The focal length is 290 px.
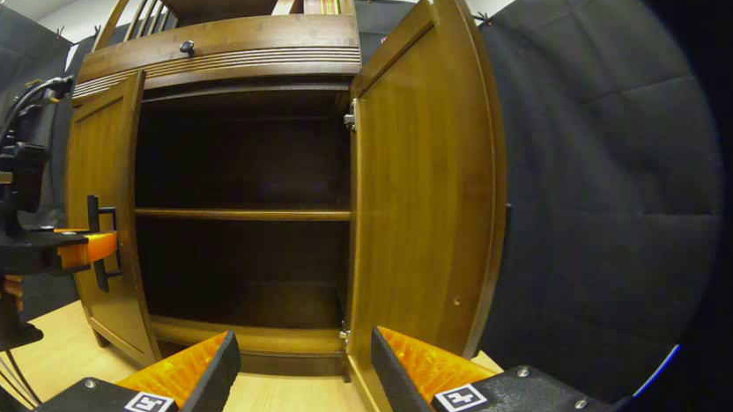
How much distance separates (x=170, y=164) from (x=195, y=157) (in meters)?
0.08

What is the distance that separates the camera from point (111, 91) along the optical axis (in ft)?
0.83

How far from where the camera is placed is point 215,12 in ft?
2.22

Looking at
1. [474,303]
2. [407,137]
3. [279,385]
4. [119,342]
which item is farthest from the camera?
[279,385]

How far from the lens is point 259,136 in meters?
0.73

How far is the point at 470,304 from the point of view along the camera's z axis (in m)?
0.15

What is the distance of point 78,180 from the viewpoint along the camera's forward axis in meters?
0.29

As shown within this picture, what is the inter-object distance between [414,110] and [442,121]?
0.157ft

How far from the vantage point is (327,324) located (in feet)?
1.87

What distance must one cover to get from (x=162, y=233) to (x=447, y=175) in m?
0.84

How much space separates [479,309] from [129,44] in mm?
700

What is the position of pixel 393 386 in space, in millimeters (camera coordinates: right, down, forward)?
(18, 89, 101)

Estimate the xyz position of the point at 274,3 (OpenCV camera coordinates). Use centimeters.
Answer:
(-25.4, -79.4, 68.9)

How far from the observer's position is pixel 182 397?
0.06 metres

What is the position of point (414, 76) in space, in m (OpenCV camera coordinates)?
(0.046, -0.119, 0.208)

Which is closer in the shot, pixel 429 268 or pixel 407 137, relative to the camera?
pixel 429 268

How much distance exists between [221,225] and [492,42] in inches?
54.10

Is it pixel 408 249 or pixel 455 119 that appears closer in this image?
pixel 455 119

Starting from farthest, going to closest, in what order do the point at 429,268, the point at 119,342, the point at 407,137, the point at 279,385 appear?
the point at 279,385, the point at 119,342, the point at 407,137, the point at 429,268

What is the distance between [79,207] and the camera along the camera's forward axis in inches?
11.56

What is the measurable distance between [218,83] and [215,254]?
0.60m

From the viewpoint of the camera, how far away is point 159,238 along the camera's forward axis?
0.68m

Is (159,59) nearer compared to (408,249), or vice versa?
(408,249)
